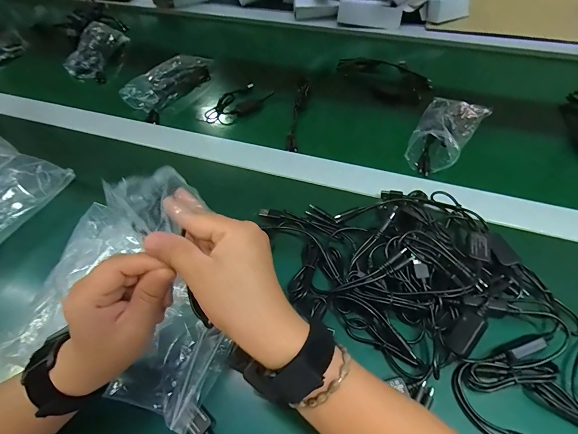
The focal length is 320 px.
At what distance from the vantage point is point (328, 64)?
0.84 metres

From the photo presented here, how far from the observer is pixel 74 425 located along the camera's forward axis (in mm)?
292

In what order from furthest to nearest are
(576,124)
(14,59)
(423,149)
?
(14,59), (576,124), (423,149)

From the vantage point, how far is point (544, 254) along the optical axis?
0.38m

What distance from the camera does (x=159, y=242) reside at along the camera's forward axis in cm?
21.2

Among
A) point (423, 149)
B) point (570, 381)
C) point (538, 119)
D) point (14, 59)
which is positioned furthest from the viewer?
point (14, 59)

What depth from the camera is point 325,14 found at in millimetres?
727

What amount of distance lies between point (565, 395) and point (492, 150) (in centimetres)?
52.3

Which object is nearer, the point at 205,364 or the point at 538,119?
the point at 205,364

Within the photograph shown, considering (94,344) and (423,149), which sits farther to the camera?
(423,149)

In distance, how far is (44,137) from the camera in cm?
57.7

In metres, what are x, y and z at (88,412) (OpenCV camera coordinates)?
(-0.185, 0.180, 0.297)

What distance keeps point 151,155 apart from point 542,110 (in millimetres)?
738

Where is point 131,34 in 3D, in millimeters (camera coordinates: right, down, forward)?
(-388, -448, 792)

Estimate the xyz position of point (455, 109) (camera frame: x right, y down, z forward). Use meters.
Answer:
(0.262, -0.169, 0.508)

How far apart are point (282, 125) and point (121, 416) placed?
528 millimetres

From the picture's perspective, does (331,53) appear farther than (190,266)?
Yes

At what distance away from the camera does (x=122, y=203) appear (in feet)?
1.10

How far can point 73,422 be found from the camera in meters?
0.29

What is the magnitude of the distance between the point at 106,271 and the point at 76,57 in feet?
2.06

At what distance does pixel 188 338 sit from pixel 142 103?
43.9 centimetres

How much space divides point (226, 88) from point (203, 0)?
34.8 centimetres

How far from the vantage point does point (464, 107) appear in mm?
511
